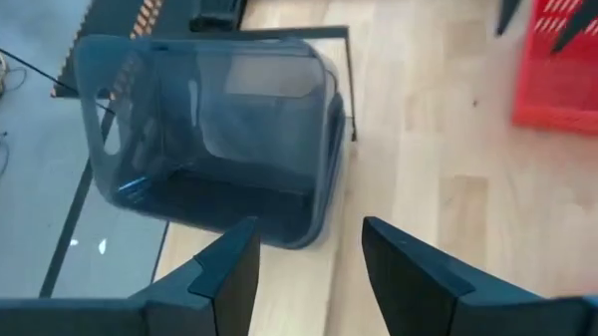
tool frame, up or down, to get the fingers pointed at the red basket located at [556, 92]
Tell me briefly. It's up.
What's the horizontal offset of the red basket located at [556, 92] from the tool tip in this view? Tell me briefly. Something like 28.9cm to the right.
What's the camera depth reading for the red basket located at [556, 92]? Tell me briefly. About 34.8cm.
